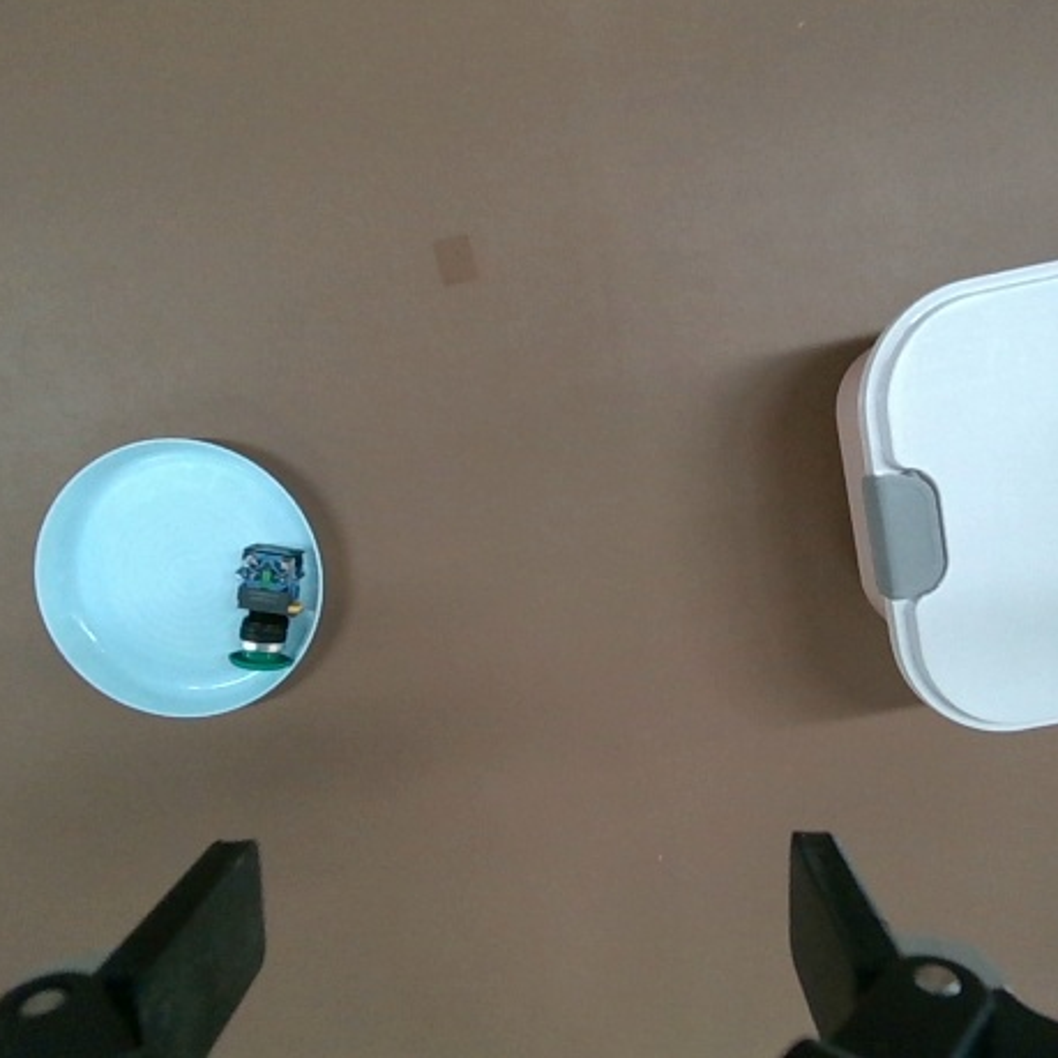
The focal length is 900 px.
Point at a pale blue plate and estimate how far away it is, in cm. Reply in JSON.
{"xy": [148, 529], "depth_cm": 59.0}
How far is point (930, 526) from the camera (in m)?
0.45
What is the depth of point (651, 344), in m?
0.59
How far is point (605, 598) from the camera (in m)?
0.61
